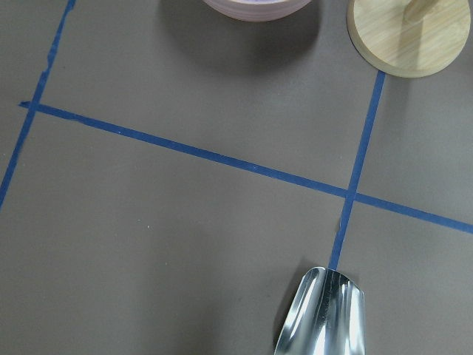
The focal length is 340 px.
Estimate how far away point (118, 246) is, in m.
0.40
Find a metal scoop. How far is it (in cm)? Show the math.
Location: (324, 325)
Opposite edges: (289, 310), (363, 310)
Apparent span = 363 − 289 = 74 px
Real span ≈ 8.4 cm
Depth = focal length × real span / apparent span = 340 × 8.4 / 74 = 38.6 cm
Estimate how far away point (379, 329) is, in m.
0.39
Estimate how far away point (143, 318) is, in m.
0.39
